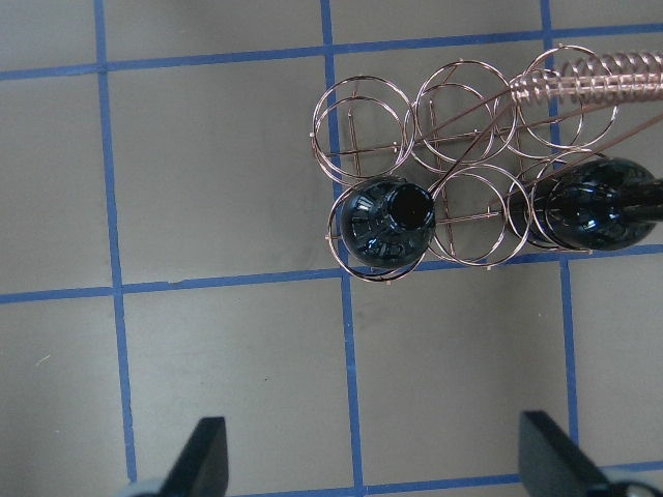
Operator: Can you tell how far the surface at [266, 93] is from the camera?
Robot: 0.513 m.
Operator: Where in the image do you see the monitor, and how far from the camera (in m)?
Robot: No monitor in this image.
Operator: How far apart are the surface at [470, 194] and the basket at [591, 78] in real space, point to point?
Robot: 0.328 m.
